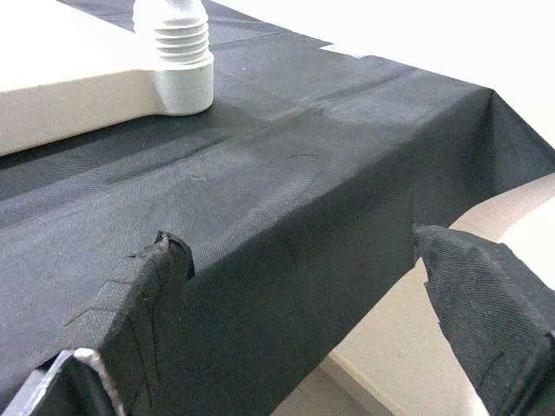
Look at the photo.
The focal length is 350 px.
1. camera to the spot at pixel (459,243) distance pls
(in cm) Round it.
around 8 cm
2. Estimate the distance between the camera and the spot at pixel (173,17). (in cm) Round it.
around 24 cm
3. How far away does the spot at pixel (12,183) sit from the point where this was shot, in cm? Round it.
around 19 cm
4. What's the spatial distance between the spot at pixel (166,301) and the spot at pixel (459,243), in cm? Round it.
around 7 cm
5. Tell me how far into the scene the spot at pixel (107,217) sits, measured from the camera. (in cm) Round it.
around 18 cm
